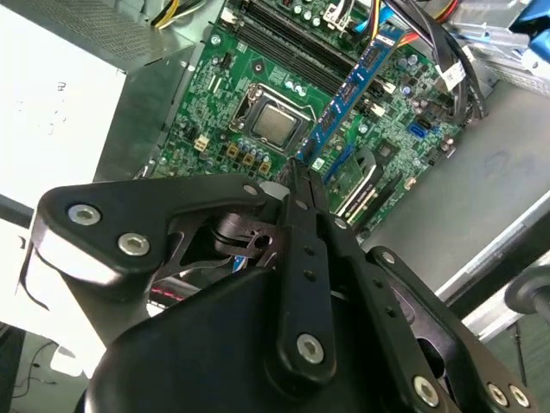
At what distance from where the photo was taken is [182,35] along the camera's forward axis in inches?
11.98

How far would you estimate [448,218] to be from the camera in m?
0.295

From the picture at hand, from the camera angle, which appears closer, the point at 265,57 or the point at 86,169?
the point at 86,169

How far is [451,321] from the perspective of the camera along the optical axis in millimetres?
101

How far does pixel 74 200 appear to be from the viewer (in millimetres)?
74

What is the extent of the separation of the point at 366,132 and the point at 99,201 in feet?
0.967

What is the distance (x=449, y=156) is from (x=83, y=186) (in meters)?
0.326

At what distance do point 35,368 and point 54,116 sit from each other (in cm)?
221.3

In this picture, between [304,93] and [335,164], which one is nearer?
[304,93]

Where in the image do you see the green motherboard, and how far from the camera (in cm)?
[214, 103], 32.6 cm

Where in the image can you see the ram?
(355,81)

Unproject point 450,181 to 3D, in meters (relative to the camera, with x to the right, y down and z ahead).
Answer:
(0.161, -0.023, 0.311)

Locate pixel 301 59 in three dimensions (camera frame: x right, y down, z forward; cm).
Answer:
(2.3, -12.9, 29.8)

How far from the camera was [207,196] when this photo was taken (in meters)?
0.100

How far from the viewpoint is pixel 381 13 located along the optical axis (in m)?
0.248

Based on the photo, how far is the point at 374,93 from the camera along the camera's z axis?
30.2 centimetres

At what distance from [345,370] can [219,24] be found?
0.296 meters

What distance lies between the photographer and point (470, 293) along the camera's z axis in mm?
222

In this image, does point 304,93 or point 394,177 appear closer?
point 304,93
